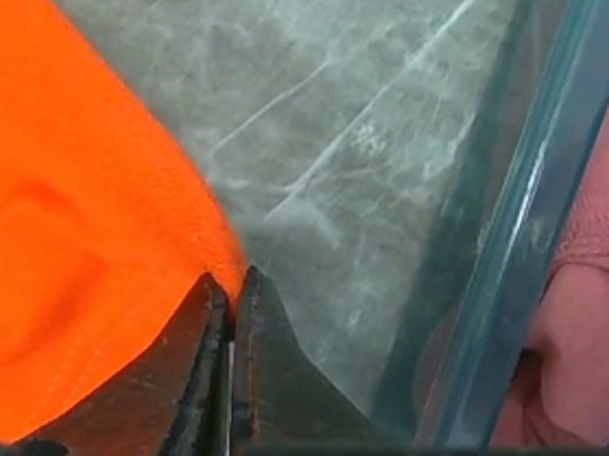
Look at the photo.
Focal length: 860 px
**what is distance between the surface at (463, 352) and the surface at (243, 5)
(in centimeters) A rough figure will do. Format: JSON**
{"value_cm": 12}

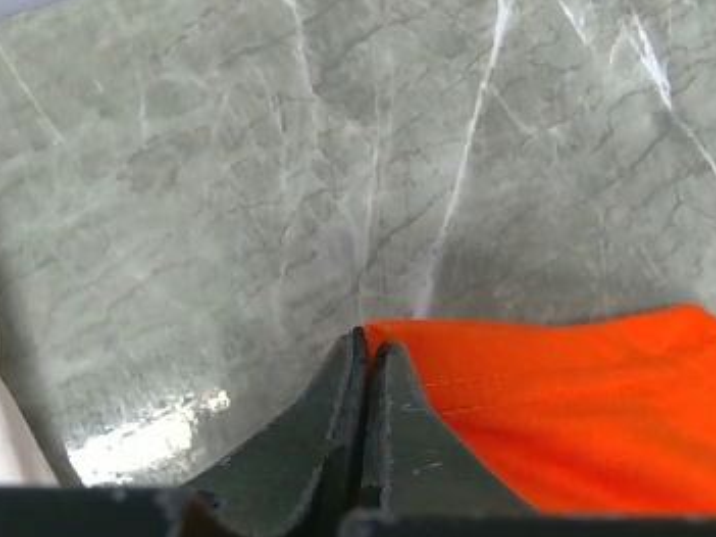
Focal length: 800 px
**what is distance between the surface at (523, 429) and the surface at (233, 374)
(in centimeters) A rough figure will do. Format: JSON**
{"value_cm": 8}

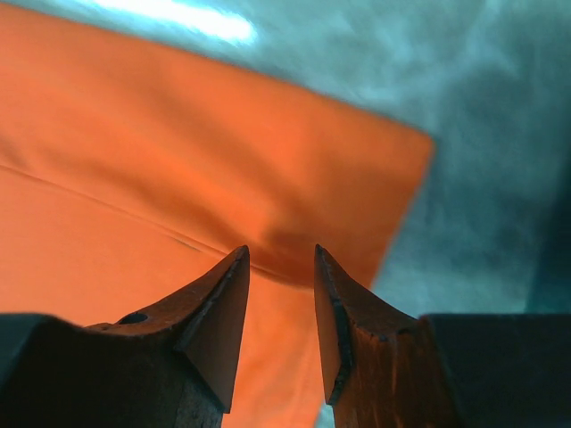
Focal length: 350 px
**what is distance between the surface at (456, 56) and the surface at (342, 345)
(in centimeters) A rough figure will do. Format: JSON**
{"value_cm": 12}

